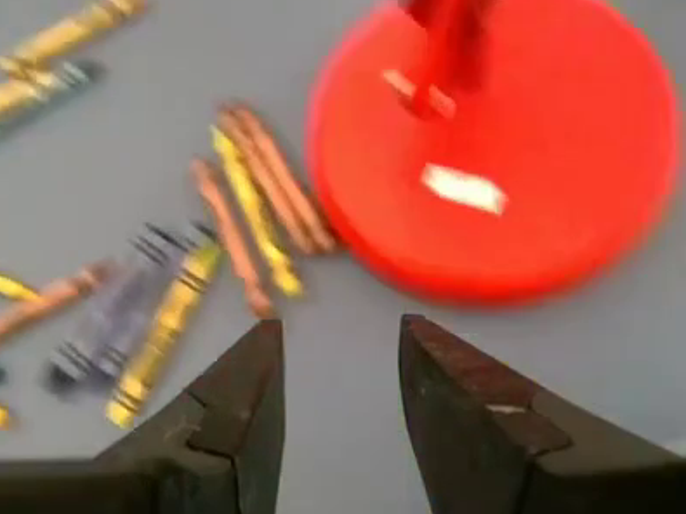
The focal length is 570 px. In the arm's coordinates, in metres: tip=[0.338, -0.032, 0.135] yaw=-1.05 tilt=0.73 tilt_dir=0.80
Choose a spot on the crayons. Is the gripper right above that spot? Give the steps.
Crayons: at (148, 294)
Where the gripper would land: (388, 411)
Error right in the image ≈ -0.106 m
Error up in the image ≈ 0.053 m
Image right, in the arm's axes = (cos(yaw), sin(yaw)) = (cos(-1.05), sin(-1.05)) = (0.498, -0.867)
Image up, in the arm's axes = (-sin(yaw), cos(yaw)) = (0.867, 0.498)
Move = error right × image right + error up × image up = -0.106 × (0.498, -0.867) + 0.053 × (0.867, 0.498) = (-0.007, 0.118) m
Target = tip + move = (0.338, -0.032) + (-0.007, 0.118) = (0.331, 0.086) m
Length of the move = √((-0.007)² + 0.118²) = 0.118 m
Lined up (within 0.02 m)? 0.118 ≥ 0.02, so no
